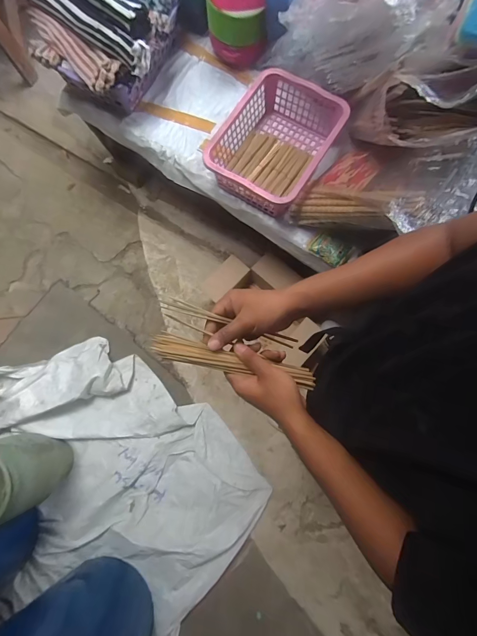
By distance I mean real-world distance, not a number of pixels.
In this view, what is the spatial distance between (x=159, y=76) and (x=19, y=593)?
74.57 inches

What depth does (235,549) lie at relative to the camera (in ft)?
3.790

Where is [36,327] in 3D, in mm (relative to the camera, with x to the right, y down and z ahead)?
(-874, 40, 1421)

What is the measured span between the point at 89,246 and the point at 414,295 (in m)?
1.448

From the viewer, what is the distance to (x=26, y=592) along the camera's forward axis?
3.844ft

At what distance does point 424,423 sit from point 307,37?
115.3cm

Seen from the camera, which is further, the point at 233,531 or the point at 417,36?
the point at 233,531

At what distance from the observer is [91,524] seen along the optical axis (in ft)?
3.828

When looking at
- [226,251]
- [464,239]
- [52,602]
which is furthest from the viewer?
[226,251]

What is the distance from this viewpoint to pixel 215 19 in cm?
102.2

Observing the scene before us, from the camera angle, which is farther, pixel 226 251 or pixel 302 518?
pixel 226 251

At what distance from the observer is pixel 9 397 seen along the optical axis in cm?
127.4

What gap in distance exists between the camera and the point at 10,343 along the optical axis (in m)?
1.406

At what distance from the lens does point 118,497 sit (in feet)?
4.001

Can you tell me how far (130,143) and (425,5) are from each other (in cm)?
93.7

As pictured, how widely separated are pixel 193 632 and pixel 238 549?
292mm

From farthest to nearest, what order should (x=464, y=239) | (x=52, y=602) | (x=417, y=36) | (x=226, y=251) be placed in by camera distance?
(x=226, y=251) > (x=52, y=602) > (x=417, y=36) > (x=464, y=239)

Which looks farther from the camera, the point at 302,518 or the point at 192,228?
the point at 192,228

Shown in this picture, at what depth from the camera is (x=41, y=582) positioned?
46.25 inches

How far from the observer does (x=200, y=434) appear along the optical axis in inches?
50.26

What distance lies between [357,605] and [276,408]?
1.122 meters

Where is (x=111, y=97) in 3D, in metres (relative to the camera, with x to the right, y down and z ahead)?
(-0.412, -0.717, 1.069)

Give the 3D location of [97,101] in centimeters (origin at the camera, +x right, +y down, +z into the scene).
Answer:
(-47.7, -73.1, 111.1)
